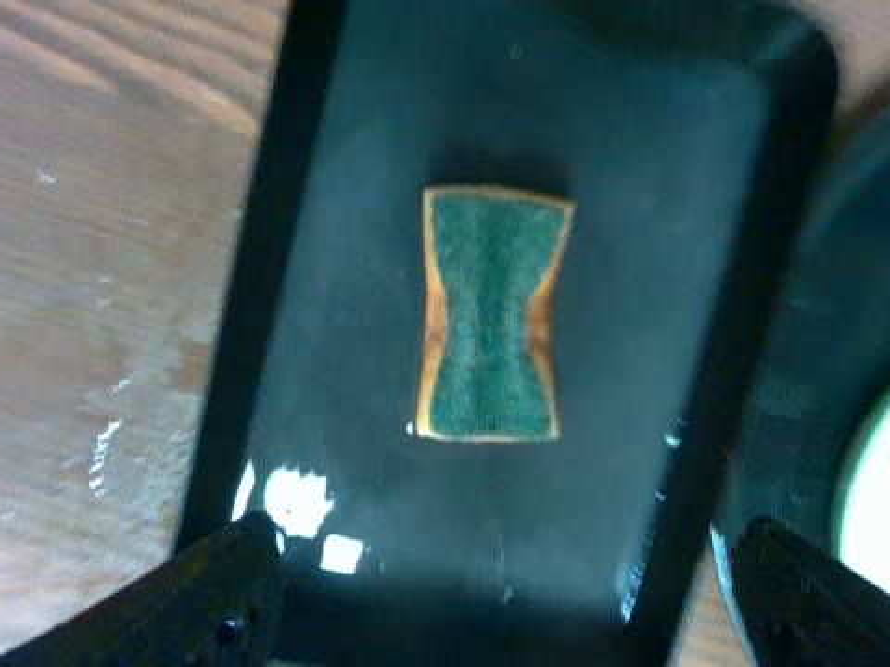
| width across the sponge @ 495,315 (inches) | 1.8 |
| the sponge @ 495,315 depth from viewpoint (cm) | 22.0 |
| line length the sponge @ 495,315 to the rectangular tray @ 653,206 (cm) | 8.2 |
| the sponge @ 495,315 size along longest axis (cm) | 9.3 |
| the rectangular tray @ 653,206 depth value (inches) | 9.7 |
